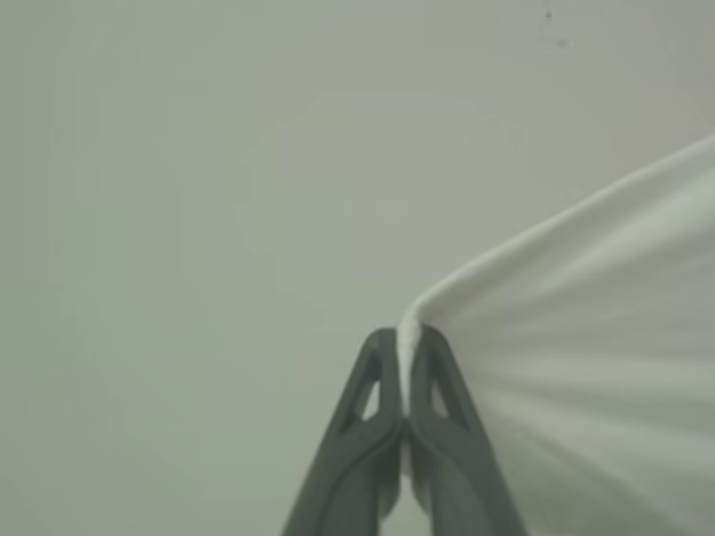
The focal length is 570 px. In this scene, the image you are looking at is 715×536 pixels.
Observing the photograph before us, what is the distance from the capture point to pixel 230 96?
1.332 feet

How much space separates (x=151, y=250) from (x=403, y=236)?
0.554 feet

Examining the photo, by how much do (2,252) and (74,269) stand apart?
49 millimetres

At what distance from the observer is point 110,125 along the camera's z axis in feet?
1.346

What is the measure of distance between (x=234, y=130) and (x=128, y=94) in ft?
0.256

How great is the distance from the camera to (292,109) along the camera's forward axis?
40.1cm

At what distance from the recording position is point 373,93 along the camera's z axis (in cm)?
39.9

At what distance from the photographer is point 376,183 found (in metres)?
0.390

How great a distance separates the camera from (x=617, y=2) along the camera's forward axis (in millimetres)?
392

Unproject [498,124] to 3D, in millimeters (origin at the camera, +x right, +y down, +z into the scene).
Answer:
(96, -98, 385)

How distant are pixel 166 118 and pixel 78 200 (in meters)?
0.081

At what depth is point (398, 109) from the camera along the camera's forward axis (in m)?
0.395

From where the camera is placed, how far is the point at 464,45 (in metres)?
0.398

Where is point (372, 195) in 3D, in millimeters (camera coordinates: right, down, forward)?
(11, -49, 390)

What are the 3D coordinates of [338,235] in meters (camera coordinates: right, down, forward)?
(-0.012, -0.022, 0.390)

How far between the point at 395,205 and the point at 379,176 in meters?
0.023

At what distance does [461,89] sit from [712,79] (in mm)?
180

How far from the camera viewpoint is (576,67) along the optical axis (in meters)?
0.387
